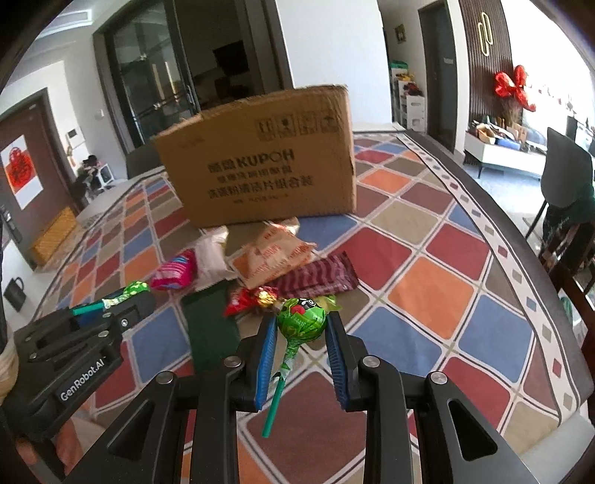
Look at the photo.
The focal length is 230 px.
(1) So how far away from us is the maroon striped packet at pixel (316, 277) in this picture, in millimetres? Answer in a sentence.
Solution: The maroon striped packet at pixel (316, 277) lies at roughly 202 mm from the camera.
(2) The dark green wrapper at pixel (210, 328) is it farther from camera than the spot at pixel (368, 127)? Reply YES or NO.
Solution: NO
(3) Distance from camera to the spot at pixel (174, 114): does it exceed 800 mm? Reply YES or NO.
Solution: YES
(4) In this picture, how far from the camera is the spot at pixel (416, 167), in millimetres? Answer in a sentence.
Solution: The distance from the camera to the spot at pixel (416, 167) is 351 mm.
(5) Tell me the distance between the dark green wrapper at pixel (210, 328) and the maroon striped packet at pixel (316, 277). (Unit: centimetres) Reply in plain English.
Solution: Straight-line distance, the dark green wrapper at pixel (210, 328) to the maroon striped packet at pixel (316, 277): 10.3 cm.
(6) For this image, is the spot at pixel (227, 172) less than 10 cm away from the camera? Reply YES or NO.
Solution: NO
